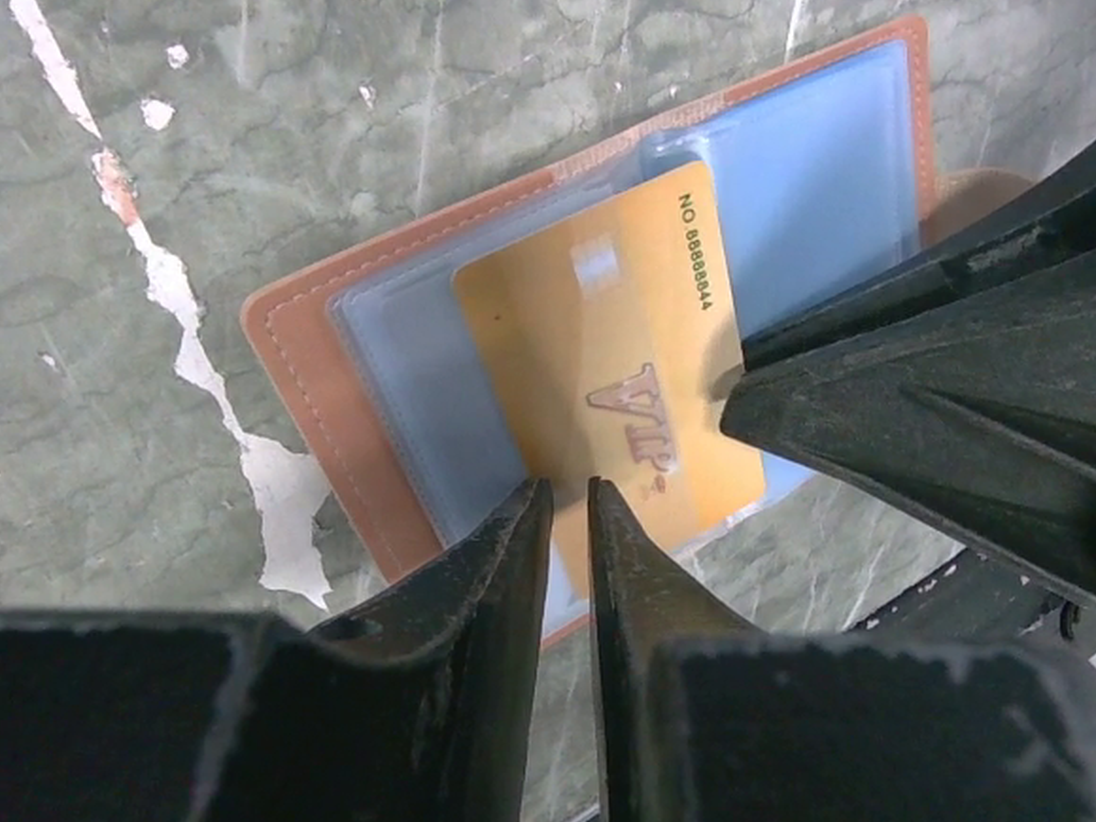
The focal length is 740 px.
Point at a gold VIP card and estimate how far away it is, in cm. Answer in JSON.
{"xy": [603, 316], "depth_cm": 13.9}
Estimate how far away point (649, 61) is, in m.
0.14
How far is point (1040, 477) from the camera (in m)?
0.14
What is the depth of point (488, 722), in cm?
7.7
